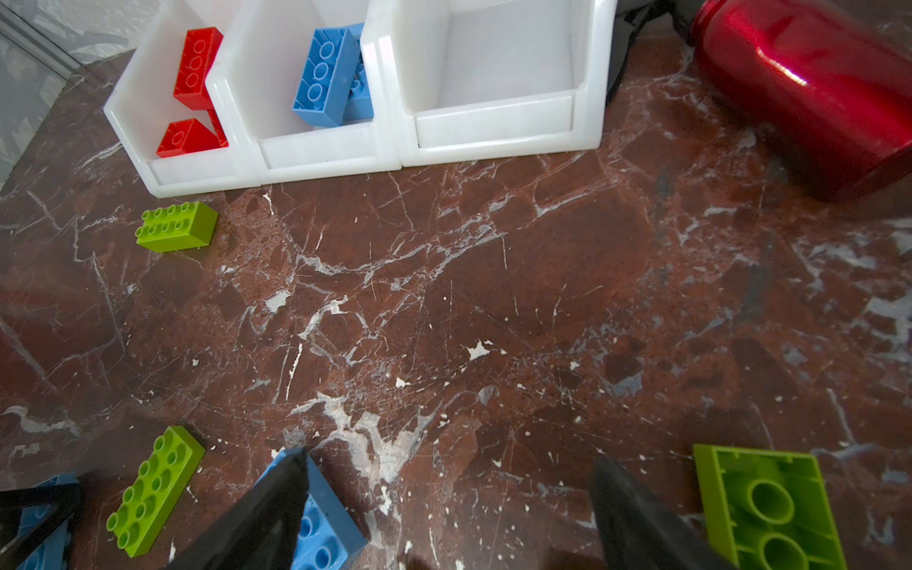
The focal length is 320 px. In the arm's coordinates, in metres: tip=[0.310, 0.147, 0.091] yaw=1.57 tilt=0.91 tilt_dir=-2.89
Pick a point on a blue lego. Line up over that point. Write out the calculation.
Blue lego: at (330, 541)
Spot straight below the gripper: (488, 453)
Error right in the picture ≈ -0.077 m
Error up in the picture ≈ -0.036 m
Picture right, in the arm's axes = (cos(yaw), sin(yaw)) = (cos(1.57), sin(1.57)) = (0.001, 1.000)
Picture up, in the arm's axes = (-sin(yaw), cos(yaw)) = (-1.000, 0.001)
Move = error right × picture right + error up × picture up = -0.077 × (0.001, 1.000) + (-0.036) × (-1.000, 0.001) = (0.036, -0.077) m
Goal = tip + move = (0.310, 0.147) + (0.036, -0.077) = (0.346, 0.070) m
Length of the move = √(0.036² + (-0.077)²) = 0.085 m
Lined up before the move (within 0.02 m)? 0.085 ≥ 0.02, so no
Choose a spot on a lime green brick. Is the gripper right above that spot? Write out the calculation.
Lime green brick: at (150, 497)
Spot straight below the gripper: (488, 453)
Error right in the picture ≈ -0.219 m
Error up in the picture ≈ -0.026 m
Picture right, in the arm's axes = (cos(yaw), sin(yaw)) = (cos(1.57), sin(1.57)) = (0.001, 1.000)
Picture up, in the arm's axes = (-sin(yaw), cos(yaw)) = (-1.000, 0.001)
Move = error right × picture right + error up × picture up = -0.219 × (0.001, 1.000) + (-0.026) × (-1.000, 0.001) = (0.026, -0.219) m
Goal = tip + move = (0.310, 0.147) + (0.026, -0.219) = (0.336, -0.072) m
Length of the move = √(0.026² + (-0.219)²) = 0.221 m
Lined up (within 0.02 m)? 0.221 ≥ 0.02, so no
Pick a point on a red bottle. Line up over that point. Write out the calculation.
Red bottle: at (793, 62)
Spot straight below the gripper: (488, 453)
Error right in the picture ≈ 0.158 m
Error up in the picture ≈ 0.155 m
Picture right, in the arm's axes = (cos(yaw), sin(yaw)) = (cos(1.57), sin(1.57)) = (0.001, 1.000)
Picture up, in the arm's axes = (-sin(yaw), cos(yaw)) = (-1.000, 0.001)
Move = error right × picture right + error up × picture up = 0.158 × (0.001, 1.000) + 0.155 × (-1.000, 0.001) = (-0.155, 0.158) m
Goal = tip + move = (0.310, 0.147) + (-0.155, 0.158) = (0.155, 0.305) m
Length of the move = √((-0.155)² + 0.158²) = 0.221 m
Lined up before the move (within 0.02 m)? 0.221 ≥ 0.02, so no
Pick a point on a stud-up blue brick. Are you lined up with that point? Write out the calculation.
Stud-up blue brick: at (327, 76)
Spot straight below the gripper: (488, 453)
Error right in the picture ≈ -0.096 m
Error up in the picture ≈ 0.238 m
Picture right, in the arm's axes = (cos(yaw), sin(yaw)) = (cos(1.57), sin(1.57)) = (0.001, 1.000)
Picture up, in the arm's axes = (-sin(yaw), cos(yaw)) = (-1.000, 0.001)
Move = error right × picture right + error up × picture up = -0.096 × (0.001, 1.000) + 0.238 × (-1.000, 0.001) = (-0.238, -0.096) m
Goal = tip + move = (0.310, 0.147) + (-0.238, -0.096) = (0.072, 0.051) m
Length of the move = √((-0.238)² + (-0.096)²) = 0.257 m
Lined up (within 0.02 m)? 0.257 ≥ 0.02, so no
